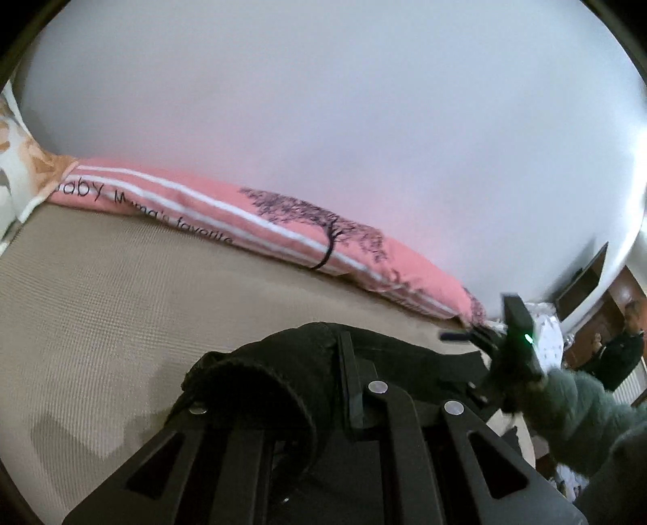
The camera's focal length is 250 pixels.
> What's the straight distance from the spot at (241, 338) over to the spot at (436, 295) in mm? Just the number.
380
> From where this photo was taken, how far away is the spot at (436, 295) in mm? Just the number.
458
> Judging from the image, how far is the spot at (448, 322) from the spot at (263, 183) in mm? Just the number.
555
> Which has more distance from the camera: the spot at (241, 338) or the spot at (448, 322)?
spot at (448, 322)
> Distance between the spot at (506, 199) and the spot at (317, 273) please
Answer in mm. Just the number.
612
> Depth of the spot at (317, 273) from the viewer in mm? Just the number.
372
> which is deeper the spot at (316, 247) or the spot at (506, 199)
spot at (506, 199)
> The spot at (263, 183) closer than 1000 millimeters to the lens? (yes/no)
Yes
